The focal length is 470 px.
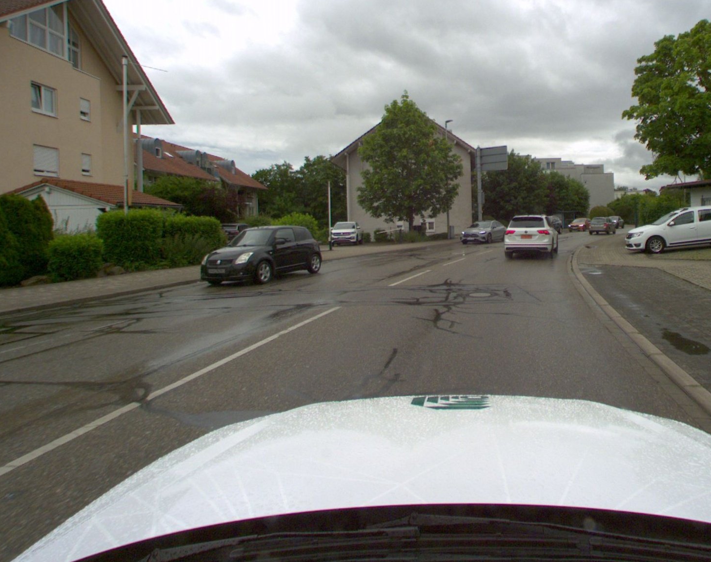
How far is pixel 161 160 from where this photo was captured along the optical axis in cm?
5181

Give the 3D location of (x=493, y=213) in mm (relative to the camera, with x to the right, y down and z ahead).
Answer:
(15673, -7298, 50807)

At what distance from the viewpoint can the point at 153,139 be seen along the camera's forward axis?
170ft

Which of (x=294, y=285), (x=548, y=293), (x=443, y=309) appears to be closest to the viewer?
(x=443, y=309)

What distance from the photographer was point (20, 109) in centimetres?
2244

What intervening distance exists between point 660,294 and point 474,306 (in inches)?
142

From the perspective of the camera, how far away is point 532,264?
14.6 m

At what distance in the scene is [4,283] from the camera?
14.7 metres

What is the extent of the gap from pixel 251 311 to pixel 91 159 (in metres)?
22.6

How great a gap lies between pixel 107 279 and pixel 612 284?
13.3 meters

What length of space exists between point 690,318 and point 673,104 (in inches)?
637

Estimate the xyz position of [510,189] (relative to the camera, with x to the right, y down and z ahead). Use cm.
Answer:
(1657, -942, 4719)

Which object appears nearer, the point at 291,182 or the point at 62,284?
the point at 62,284

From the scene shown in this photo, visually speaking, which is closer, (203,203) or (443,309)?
(443,309)

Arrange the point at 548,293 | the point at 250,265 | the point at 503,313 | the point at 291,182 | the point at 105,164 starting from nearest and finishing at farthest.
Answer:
the point at 503,313 → the point at 548,293 → the point at 250,265 → the point at 105,164 → the point at 291,182

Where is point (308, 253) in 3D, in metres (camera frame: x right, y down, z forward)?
(-1.22, -0.84, 14.40)

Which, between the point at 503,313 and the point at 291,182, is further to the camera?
the point at 291,182

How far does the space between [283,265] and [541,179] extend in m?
52.5

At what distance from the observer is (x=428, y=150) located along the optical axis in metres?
31.1

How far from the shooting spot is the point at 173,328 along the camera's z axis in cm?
764

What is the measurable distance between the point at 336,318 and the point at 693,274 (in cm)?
820

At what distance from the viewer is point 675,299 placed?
24.6ft

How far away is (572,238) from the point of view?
30.7 meters
